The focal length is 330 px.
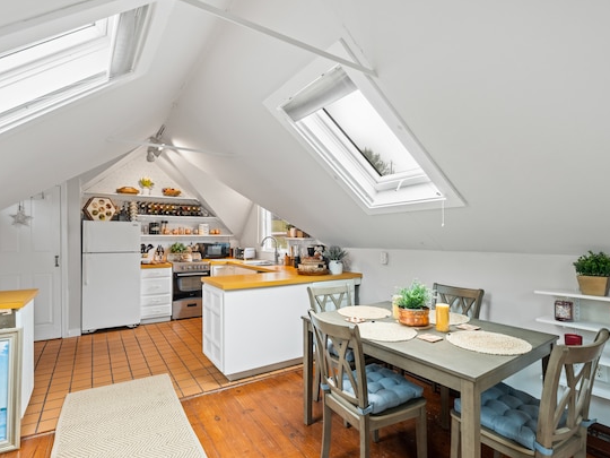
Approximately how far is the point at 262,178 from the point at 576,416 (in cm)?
293

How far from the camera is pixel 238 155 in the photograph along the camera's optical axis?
3304 millimetres

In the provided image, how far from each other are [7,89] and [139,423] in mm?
2103

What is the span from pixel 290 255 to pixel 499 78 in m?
3.61

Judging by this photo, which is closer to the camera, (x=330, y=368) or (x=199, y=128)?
(x=330, y=368)

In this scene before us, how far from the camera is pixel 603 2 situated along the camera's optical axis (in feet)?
3.41

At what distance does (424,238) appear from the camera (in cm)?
290

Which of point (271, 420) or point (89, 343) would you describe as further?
point (89, 343)

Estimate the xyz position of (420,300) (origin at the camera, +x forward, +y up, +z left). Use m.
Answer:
(2.12, -0.45, -0.74)

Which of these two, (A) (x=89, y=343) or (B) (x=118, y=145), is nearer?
(B) (x=118, y=145)

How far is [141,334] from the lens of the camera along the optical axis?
14.2 feet

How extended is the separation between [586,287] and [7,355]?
3.55 m

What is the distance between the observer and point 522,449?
1410 mm

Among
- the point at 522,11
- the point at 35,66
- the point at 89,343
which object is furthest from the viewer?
the point at 89,343

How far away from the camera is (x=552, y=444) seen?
1.40 meters

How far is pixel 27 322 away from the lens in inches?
95.0

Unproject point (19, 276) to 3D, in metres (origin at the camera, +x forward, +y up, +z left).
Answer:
(3.81, -0.56, 3.36)

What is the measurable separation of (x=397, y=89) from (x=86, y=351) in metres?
4.09

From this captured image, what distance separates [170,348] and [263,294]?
1.58 m

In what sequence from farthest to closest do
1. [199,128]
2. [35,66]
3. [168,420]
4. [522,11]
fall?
[199,128], [168,420], [35,66], [522,11]

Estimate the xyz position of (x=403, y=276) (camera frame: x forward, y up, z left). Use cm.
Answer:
(328, -47, -97)

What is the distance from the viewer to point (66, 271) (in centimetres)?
409

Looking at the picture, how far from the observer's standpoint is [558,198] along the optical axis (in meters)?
1.84
